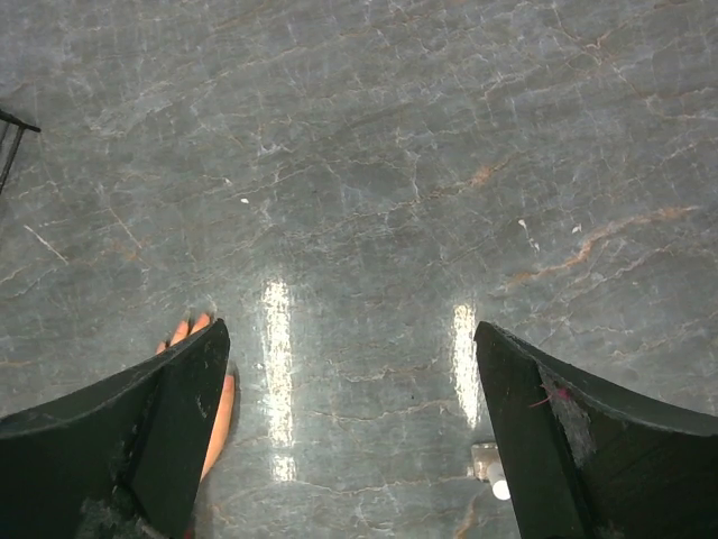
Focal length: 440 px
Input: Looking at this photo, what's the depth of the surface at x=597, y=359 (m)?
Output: Somewhere near 0.393 meters.
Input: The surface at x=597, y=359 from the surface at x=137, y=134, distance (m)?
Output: 0.504 meters
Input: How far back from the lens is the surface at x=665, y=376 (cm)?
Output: 38.4 centimeters or so.
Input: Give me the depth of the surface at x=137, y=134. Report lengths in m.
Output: Roughly 0.457 meters.
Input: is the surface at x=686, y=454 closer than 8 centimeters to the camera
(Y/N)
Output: Y
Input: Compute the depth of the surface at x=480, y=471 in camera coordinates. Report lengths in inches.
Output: About 15.5 inches from the camera.
